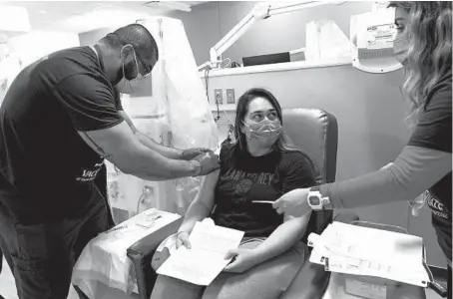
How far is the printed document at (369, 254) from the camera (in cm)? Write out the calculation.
Opposite edges: (308, 243), (423, 262)
Physical span: about 38.2 cm
Span in pixels = sqrt((423 - 308)^2 + (262 - 243)^2) = 117 px
Focal length: about 330 px
Depth = focal length * physical span / span in pixels = 330 * 38.2 / 117 = 107.7 cm
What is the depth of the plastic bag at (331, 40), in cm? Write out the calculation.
Opposite edges: (304, 47), (352, 47)
Physical span: about 30.6 cm
Span in pixels = 352 - 304 = 48 px
Depth = focal length * physical span / span in pixels = 330 * 30.6 / 48 = 210.4 cm
